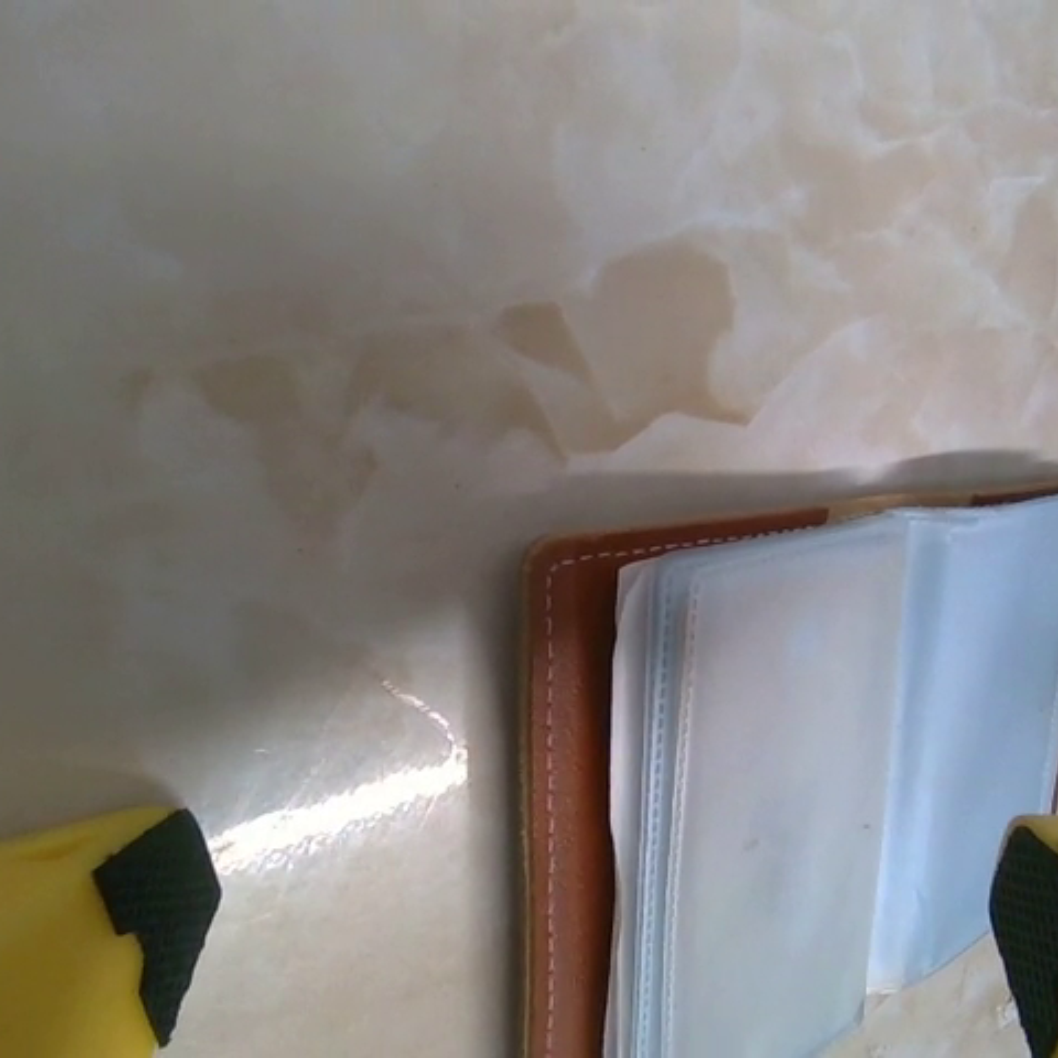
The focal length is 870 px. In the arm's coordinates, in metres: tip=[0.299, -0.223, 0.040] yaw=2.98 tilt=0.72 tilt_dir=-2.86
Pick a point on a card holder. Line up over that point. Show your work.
Card holder: at (558, 728)
Where the gripper would land: (469, 768)
Error right in the image ≈ 0.009 m
Error up in the image ≈ 0.006 m
Image right, in the arm's axes = (cos(yaw), sin(yaw)) = (cos(2.98), sin(2.98)) = (-0.987, 0.161)
Image up, in the arm's axes = (-sin(yaw), cos(yaw)) = (-0.161, -0.987)
Move = error right × image right + error up × image up = 0.009 × (-0.987, 0.161) + 0.006 × (-0.161, -0.987) = (-0.010, -0.004) m
Goal = tip + move = (0.299, -0.223) + (-0.010, -0.004) = (0.289, -0.227) m
Length of the move = √((-0.010)² + (-0.004)²) = 0.011 m
Lined up to begin with (within 0.02 m)? 0.011 < 0.02, so yes
